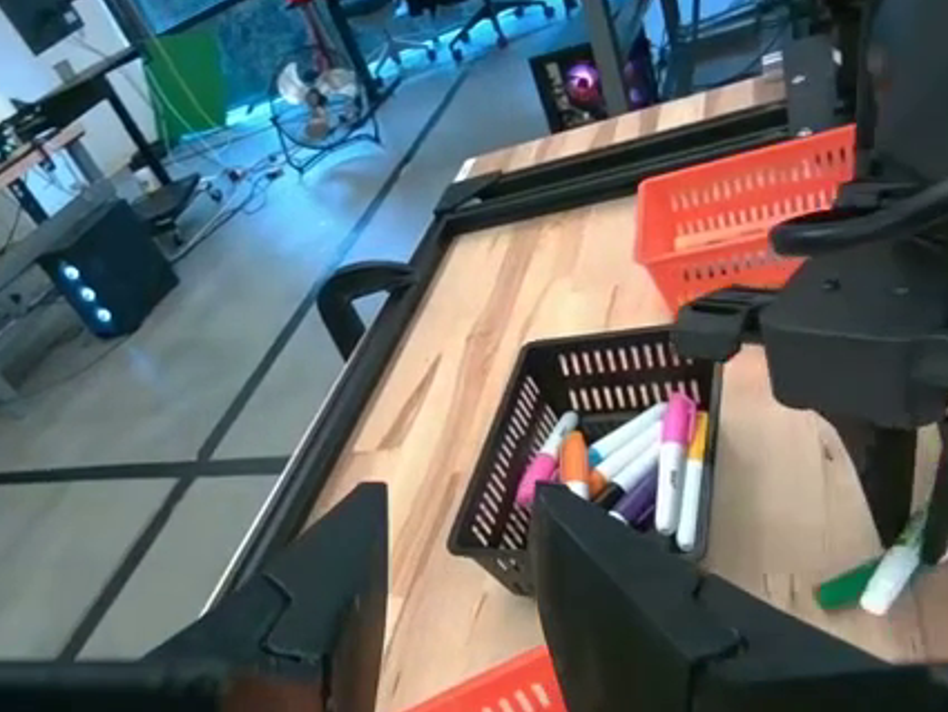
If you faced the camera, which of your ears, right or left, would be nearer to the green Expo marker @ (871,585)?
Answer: left
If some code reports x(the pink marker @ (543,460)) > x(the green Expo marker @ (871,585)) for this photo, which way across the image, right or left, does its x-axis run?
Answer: left
